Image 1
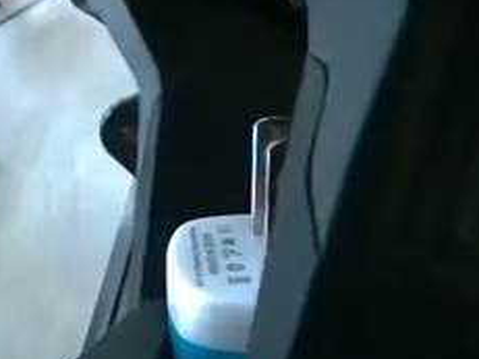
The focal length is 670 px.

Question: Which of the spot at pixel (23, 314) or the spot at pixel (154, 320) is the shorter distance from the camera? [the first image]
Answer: The spot at pixel (154, 320).

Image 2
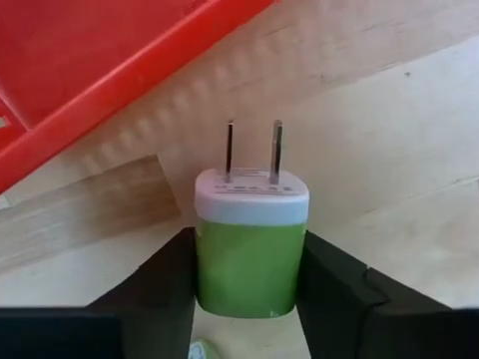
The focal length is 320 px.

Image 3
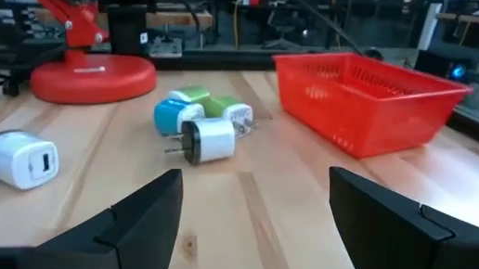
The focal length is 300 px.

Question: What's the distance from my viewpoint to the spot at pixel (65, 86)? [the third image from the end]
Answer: 2.88 m.

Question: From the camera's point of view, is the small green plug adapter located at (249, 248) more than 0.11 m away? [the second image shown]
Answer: No.

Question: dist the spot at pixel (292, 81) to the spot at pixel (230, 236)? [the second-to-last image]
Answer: 0.05 m.

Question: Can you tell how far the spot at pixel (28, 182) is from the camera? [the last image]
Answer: 0.19 m.

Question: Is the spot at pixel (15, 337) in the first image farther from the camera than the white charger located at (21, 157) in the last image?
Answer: Yes.

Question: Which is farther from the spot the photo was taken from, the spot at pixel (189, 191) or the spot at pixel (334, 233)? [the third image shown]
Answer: The spot at pixel (189, 191).

